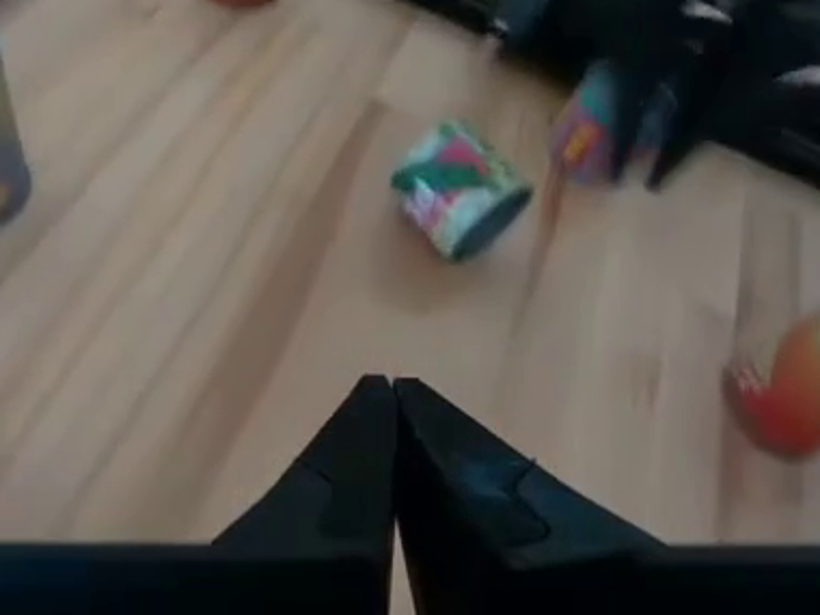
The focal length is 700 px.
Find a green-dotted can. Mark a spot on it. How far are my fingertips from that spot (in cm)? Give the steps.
Where the fingertips would meet: at (401, 416), depth ≈ 11.0 cm
Green-dotted can: at (465, 193), depth ≈ 38.4 cm
Forward = object depth - fingertip depth = 38.4 - 11.0 = 27.4 cm
Right of the fingertips ≈ 6.0 cm
Down from the fingertips ≈ -7.4 cm
Straight-line distance = √(forward² + right² + down²) = √(27.4² + 6.0² + (-7.4)²) = 29.0 cm
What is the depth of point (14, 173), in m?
0.358
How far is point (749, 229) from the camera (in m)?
0.501
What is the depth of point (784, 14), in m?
0.250
